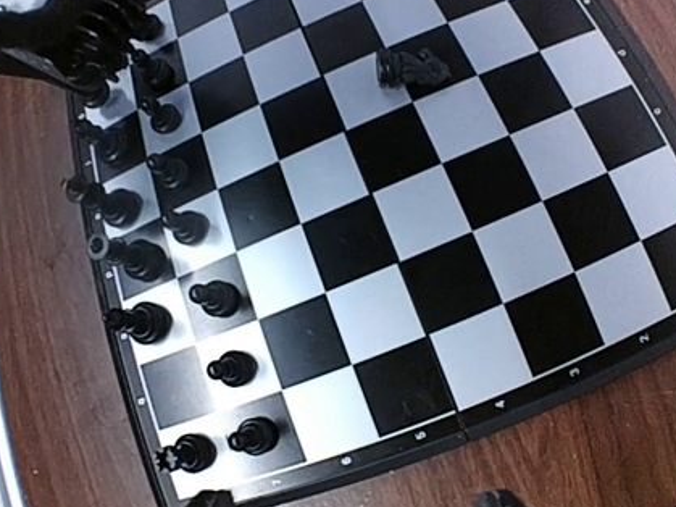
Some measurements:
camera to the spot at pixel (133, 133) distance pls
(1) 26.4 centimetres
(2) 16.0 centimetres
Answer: 1
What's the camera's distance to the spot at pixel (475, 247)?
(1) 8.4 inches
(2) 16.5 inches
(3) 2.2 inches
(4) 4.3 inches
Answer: 1
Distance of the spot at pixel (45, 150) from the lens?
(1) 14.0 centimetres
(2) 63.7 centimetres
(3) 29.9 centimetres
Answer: 3
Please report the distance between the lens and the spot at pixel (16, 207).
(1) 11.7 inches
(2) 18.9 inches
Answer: 1
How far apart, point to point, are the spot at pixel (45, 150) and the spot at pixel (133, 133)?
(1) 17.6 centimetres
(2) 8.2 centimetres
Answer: 2
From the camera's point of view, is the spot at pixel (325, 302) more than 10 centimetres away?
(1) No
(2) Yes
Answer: 2
